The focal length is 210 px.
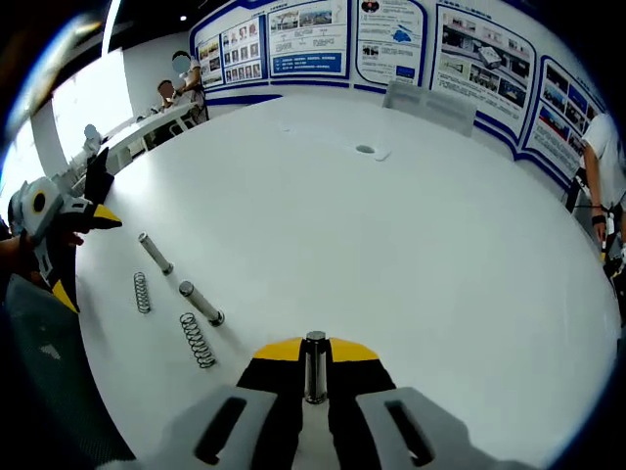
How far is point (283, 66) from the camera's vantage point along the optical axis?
1.844 meters

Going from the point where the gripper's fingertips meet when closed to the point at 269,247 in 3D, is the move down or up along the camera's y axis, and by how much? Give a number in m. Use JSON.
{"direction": "up", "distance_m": 0.056}

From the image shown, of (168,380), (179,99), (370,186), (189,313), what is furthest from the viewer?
(179,99)

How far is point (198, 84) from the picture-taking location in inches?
60.85

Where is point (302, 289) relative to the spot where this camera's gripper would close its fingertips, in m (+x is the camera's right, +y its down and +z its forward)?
(-0.017, -0.018, 0.061)

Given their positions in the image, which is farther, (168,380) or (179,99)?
(179,99)

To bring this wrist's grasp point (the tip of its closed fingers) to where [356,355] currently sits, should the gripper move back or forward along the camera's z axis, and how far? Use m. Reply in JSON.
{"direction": "back", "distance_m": 0.042}

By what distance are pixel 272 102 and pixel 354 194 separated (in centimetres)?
82.5

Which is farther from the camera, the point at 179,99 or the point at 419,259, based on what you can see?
the point at 179,99

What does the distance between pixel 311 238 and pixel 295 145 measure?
0.884 feet

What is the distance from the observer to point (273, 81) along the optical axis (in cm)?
208.2

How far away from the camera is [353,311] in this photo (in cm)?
17.2

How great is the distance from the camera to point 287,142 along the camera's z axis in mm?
415

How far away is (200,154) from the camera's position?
0.408 m

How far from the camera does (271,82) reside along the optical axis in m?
2.108

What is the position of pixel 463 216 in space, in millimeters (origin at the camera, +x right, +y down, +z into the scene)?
(227, -39, 260)

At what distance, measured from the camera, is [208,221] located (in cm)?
24.8

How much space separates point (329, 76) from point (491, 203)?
2.214 meters

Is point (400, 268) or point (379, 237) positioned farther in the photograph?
point (379, 237)

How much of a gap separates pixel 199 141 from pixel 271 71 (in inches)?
97.00

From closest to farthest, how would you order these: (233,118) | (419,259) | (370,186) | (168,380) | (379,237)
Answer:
(168,380), (419,259), (379,237), (370,186), (233,118)

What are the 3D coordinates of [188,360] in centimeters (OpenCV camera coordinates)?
(-11.3, 10.4, 13.3)

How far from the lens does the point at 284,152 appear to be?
1.249 ft

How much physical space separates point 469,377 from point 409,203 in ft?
0.783

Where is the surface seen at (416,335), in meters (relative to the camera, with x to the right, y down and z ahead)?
(0.087, 0.082, 0.153)

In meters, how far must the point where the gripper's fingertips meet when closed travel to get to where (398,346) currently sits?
0.073

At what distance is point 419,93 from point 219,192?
891 millimetres
